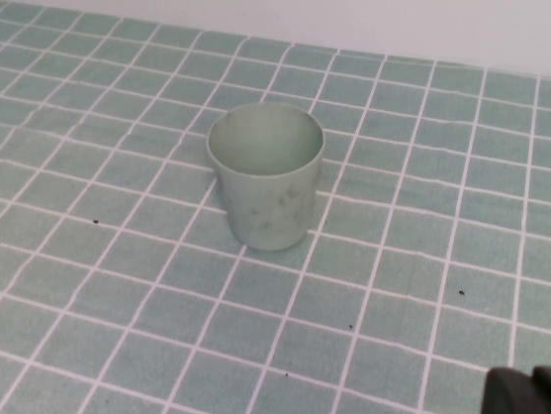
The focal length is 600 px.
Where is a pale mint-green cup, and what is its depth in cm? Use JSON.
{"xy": [264, 148], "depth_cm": 43.6}
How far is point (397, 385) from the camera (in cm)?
37.1
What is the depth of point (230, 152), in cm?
42.1
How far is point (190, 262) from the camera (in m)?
0.437
